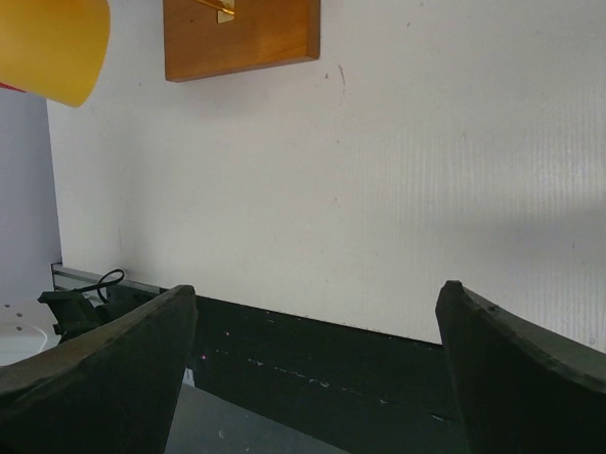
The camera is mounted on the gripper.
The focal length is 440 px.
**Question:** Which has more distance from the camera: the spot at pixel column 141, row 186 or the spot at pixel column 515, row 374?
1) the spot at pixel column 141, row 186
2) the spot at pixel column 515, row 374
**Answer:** 1)

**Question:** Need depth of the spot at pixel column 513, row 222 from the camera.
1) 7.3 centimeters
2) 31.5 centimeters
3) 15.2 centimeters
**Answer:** 2)

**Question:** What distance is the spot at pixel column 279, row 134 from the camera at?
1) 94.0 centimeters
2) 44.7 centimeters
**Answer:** 2)

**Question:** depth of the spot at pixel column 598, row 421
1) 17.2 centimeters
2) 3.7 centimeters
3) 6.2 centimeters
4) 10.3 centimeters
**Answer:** 3)

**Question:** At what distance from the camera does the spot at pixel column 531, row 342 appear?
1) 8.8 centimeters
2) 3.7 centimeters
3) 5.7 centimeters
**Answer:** 1)

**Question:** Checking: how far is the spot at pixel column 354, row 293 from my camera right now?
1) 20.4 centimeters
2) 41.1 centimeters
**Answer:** 2)

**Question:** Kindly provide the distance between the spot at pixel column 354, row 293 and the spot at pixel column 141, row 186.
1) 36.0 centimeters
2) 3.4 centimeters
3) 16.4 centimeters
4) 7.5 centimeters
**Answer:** 1)

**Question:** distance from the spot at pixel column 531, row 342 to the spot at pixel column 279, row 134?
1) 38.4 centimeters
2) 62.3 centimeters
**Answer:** 1)

